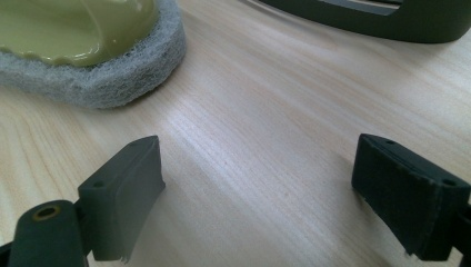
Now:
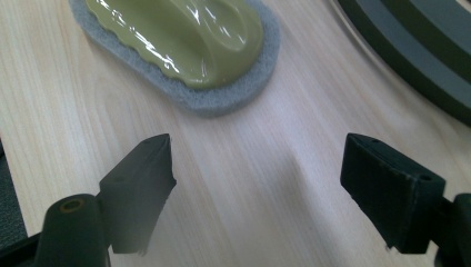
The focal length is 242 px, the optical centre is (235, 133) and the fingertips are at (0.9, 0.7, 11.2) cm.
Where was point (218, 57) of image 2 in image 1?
[99, 15]
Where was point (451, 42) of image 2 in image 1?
out of view
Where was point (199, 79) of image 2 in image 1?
[87, 52]
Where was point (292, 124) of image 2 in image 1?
[222, 89]
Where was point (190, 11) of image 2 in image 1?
out of view
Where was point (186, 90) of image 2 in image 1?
[75, 72]
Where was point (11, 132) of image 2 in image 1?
out of view
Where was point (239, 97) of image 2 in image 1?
[141, 61]
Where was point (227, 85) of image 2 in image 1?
[123, 52]
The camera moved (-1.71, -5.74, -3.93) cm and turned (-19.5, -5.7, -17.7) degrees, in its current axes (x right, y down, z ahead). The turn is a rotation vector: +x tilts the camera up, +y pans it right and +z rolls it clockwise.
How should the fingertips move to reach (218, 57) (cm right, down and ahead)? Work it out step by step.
Match in image 1: (99, 15)
Lens distortion: small
Corrected for the turn = (99, 15) rotated by (19.5, 5.7, 17.7) degrees = (159, -149)
Shift in y = -149 − 57 = -206 px
Pixels from centre = -149 − 133 = -282 px
Depth = (focal length × move down − pixels from centre × move ahead) ÷ shift = (242 × (-5.74) − (-282) × (-3.93)) ÷ (-206) = (-1389.08 − 1108.26) ÷ (-206) = -2497.34 ÷ (-206) = 12.1 cm
Right of the camera = (x − centre x) × depth ÷ focal length = (218 − 235) × 12.1 ÷ 242 = -0.8 cm
Down from the camera = (y − centre y) × depth ÷ focal length = (57 − 133) × 12.1 ÷ 242 = -3.8 cm
From the fingertips = (right, down, depth) − fingertips = (-0.8, -3.8, 12.1) − (0.9, 0.7, 11.2) = (-1.7, -4.5, 0.9) cm
Between the fingers? no
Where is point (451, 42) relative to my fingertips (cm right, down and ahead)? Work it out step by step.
Match in image 1: out of view, so can't triangulate
Estimated depth ≈ 11.8 cm
Right of the camera = (x − centre x) × depth ÷ focal length = (451 − 235) × 11.8 ÷ 242 = 10.5 cm
Down from the camera = (y − centre y) × depth ÷ focal length = (42 − 133) × 11.8 ÷ 242 = -4.4 cm
From the fingertips = (right, down, depth) − fingertips = (10.5, -4.4, 11.8) − (0.9, 0.7, 11.2) = (9.6, -5.1, 0.6) cm
Between the fingers? no
